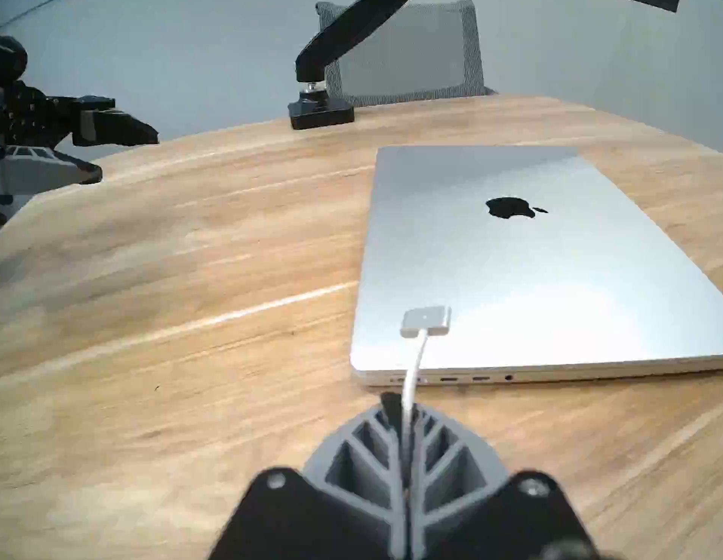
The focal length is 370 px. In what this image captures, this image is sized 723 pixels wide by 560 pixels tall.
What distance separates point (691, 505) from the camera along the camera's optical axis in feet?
0.349

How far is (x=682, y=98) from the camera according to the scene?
1.713m

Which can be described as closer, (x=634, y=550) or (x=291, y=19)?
(x=634, y=550)

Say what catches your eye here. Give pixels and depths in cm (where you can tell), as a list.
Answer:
- plug (425, 321): 13.1 cm
- white cable (413, 375)

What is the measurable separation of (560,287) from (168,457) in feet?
0.707

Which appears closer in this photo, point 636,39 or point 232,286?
point 232,286

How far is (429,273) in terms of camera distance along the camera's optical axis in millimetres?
216

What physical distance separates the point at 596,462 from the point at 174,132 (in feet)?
6.294

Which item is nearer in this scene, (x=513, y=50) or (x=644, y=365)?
(x=644, y=365)

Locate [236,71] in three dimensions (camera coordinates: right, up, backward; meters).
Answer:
(-0.552, 0.910, -1.586)

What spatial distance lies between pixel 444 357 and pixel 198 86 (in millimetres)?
1816

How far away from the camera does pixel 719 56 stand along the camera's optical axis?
140.7 cm

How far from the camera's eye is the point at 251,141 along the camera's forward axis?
0.540 metres

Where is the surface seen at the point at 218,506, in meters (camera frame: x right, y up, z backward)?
(-0.058, -0.088, -0.135)

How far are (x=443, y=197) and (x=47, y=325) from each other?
0.308 meters

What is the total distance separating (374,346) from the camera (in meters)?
0.173

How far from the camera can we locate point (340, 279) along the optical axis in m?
0.248

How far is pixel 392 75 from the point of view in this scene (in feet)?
3.330
